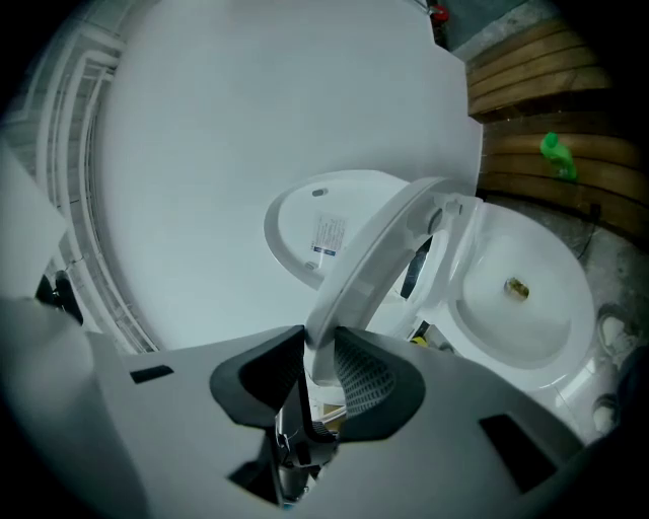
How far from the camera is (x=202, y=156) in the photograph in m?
0.45

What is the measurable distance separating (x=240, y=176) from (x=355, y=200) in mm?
418

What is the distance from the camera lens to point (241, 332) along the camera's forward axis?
818 mm

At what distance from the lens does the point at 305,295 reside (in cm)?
65.6

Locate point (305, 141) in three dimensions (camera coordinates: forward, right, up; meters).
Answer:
(0.447, -0.055, 0.393)

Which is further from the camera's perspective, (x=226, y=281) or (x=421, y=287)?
(x=226, y=281)

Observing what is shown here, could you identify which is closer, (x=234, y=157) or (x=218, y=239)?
(x=234, y=157)

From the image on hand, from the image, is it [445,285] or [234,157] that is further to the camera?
[234,157]

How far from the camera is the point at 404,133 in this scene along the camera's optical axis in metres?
0.43

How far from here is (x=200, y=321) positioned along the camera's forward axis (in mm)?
823

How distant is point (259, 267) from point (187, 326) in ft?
3.02

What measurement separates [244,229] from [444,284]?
27.66 inches

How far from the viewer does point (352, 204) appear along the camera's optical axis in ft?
1.53

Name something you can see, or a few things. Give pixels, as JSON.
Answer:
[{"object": "bowl", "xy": [527, 304]}]

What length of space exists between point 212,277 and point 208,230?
23.9 centimetres

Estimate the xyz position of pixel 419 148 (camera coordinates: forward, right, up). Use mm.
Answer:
(450, 365, 410)

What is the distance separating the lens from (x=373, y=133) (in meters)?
0.44

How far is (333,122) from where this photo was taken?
0.42 meters
